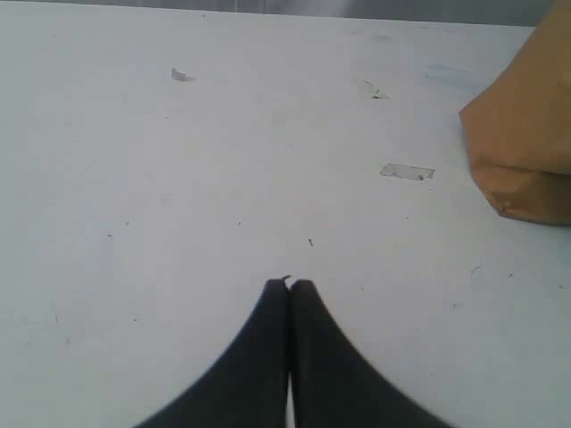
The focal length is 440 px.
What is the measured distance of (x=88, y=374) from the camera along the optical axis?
23.5 cm

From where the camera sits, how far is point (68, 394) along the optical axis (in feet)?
0.740

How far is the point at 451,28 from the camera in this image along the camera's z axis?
0.717 metres

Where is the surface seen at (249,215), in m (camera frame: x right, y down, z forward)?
(-0.027, 0.016, 0.341)

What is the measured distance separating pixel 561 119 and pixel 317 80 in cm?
28.2

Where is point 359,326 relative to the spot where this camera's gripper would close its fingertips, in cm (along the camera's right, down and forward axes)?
(4.5, 5.1, 15.7)

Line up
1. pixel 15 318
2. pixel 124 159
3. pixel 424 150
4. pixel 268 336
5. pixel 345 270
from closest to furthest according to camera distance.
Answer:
1. pixel 268 336
2. pixel 15 318
3. pixel 345 270
4. pixel 124 159
5. pixel 424 150

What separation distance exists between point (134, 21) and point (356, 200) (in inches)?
16.32

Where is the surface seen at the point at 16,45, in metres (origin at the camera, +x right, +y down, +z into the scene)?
(-0.304, -0.169, 0.504)

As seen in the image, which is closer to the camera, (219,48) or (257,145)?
(257,145)

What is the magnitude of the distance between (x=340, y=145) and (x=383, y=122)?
0.073 m

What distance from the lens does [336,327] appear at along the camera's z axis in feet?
0.292

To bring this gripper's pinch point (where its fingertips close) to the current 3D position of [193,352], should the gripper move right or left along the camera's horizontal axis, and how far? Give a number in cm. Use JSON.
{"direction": "left", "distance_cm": 5.3}

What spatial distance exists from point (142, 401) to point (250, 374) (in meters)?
0.185

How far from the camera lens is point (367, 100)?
50.5 cm

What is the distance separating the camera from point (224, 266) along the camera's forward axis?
300mm

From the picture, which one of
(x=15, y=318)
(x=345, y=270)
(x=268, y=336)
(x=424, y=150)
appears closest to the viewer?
(x=268, y=336)

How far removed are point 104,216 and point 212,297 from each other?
0.353 feet

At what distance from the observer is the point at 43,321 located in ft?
0.834

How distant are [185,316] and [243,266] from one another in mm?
53

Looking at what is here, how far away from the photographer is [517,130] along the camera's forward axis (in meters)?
0.346

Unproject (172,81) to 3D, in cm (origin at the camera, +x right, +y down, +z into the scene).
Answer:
(-12.3, -12.4, 48.5)

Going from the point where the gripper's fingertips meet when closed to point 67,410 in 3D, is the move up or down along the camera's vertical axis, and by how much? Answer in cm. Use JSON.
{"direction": "down", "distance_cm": 7.5}

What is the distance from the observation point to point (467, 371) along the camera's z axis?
262 mm

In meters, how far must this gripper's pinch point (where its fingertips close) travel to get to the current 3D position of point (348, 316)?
0.172

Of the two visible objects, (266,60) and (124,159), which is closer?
(124,159)
